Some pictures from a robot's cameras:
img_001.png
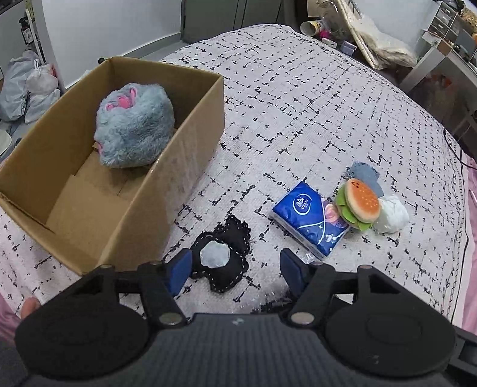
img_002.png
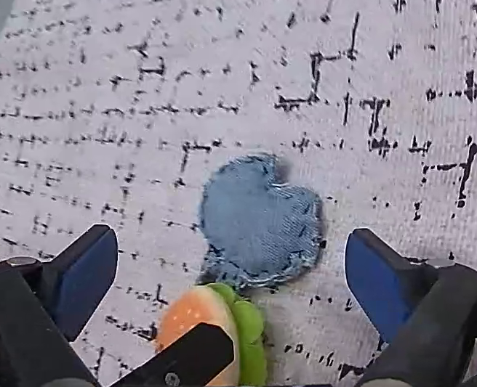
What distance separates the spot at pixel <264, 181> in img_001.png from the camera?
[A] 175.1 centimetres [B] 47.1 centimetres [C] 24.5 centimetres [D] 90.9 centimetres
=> C
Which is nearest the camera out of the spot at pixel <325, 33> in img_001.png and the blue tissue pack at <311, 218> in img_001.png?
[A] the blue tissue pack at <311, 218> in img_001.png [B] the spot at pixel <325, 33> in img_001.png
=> A
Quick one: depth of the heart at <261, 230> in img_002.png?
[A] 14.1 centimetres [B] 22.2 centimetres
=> B
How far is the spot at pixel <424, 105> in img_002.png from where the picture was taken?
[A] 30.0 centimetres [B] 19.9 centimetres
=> B
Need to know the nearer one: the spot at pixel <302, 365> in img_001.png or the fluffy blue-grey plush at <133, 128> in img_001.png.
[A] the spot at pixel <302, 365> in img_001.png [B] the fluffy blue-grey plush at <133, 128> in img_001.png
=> A
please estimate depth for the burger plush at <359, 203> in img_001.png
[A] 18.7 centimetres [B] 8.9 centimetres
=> A
